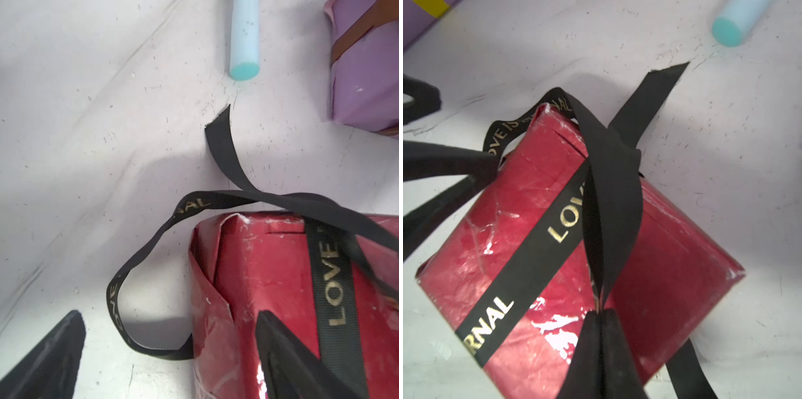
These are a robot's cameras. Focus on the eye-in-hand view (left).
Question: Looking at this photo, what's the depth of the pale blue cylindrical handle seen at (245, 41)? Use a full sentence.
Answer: The photo places the pale blue cylindrical handle seen at (245, 41) at a depth of 0.191m.

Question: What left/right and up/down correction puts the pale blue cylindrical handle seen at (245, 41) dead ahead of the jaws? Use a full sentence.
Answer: To aim the arm at the pale blue cylindrical handle seen at (245, 41), jog it 0.061m to the right and 0.113m up.

